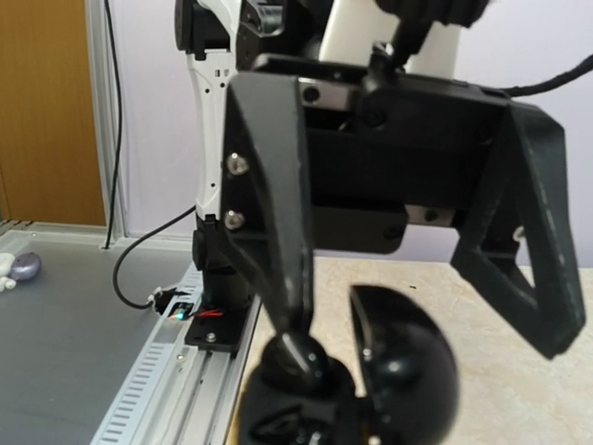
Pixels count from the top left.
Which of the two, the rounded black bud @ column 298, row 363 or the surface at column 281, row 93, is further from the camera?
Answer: surface at column 281, row 93
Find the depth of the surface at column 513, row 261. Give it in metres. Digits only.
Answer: 0.160
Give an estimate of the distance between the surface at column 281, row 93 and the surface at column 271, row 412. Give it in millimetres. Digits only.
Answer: 87
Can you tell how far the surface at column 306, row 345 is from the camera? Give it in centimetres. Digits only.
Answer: 9.2
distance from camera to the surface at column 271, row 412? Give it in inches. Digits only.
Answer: 3.3
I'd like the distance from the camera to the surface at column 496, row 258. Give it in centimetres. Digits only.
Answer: 16.0
